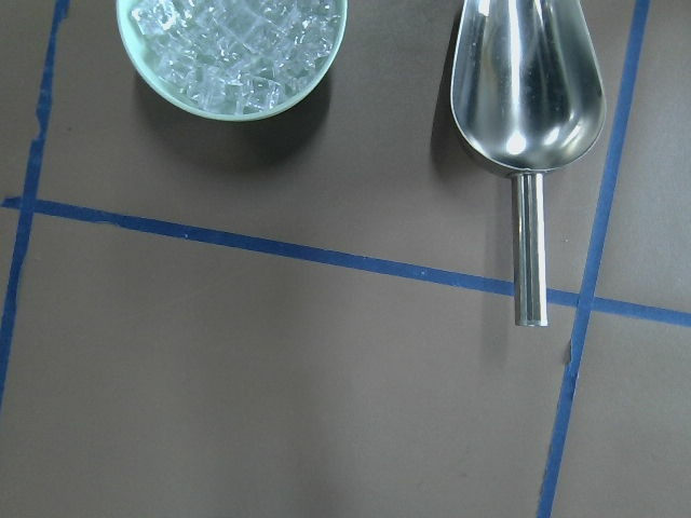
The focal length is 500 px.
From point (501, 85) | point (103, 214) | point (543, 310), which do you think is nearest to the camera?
point (543, 310)

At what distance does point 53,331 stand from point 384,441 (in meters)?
0.25

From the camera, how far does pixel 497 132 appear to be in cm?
32.8

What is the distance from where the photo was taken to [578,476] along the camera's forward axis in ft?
1.19

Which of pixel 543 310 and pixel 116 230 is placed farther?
pixel 116 230

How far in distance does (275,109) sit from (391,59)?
104 mm

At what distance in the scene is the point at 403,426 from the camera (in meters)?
0.36

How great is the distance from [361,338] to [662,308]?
0.717 feet

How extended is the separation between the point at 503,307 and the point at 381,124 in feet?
0.51

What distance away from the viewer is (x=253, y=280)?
354 millimetres

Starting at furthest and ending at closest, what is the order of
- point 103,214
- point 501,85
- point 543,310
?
point 103,214 > point 501,85 > point 543,310

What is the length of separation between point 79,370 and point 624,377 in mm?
391

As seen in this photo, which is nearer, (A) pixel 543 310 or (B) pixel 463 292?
(A) pixel 543 310

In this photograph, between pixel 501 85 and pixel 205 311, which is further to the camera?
pixel 205 311

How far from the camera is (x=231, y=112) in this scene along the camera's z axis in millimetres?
306

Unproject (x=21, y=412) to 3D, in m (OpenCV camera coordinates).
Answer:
(-0.232, 0.111, 0.354)

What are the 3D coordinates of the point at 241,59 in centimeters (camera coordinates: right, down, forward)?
(-6.6, -12.3, 31.1)

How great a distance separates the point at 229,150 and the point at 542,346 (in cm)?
26.3

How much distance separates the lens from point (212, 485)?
35.8 centimetres

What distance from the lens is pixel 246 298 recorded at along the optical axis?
0.35 metres

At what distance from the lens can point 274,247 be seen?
13.90 inches

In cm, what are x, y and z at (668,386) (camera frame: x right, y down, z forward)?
(23.4, 9.4, 36.1)

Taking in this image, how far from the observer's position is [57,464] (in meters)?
0.36
